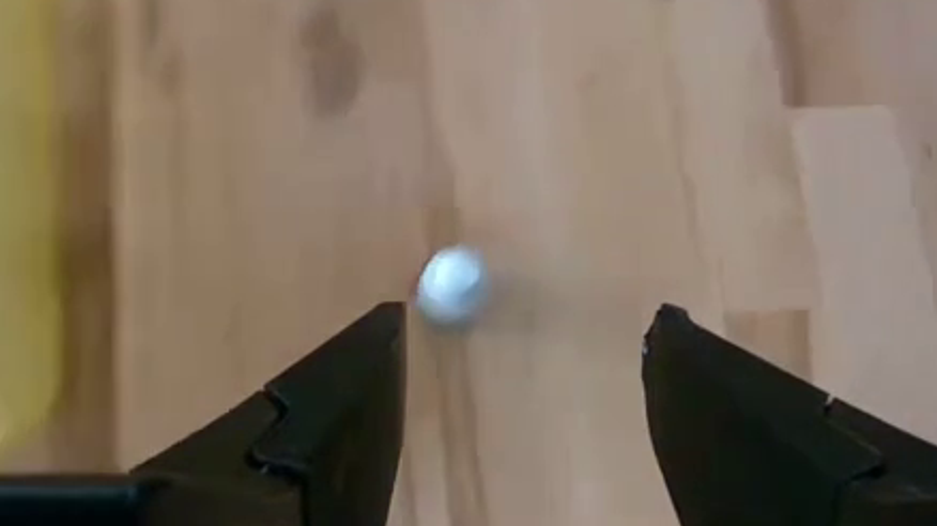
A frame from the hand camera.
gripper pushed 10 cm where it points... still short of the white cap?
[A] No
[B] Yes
[A] No
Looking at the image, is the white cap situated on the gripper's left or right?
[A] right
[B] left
[B] left
